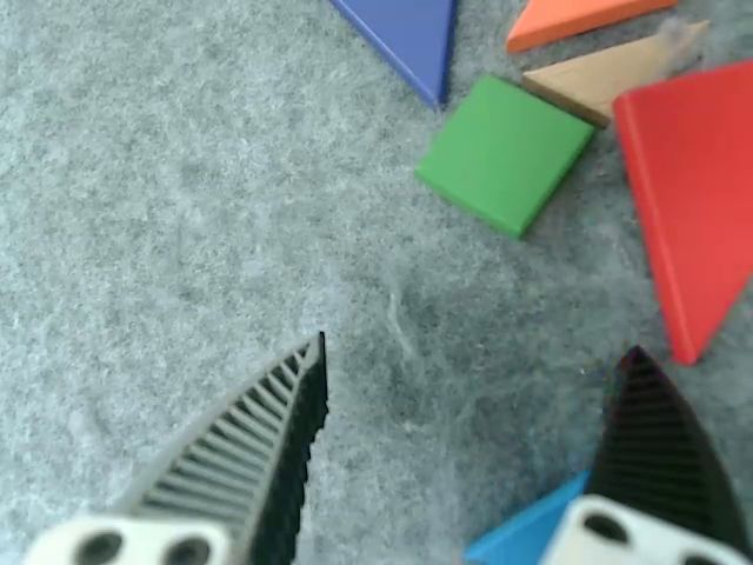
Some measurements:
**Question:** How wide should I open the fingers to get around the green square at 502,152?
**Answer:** 3.4 cm.

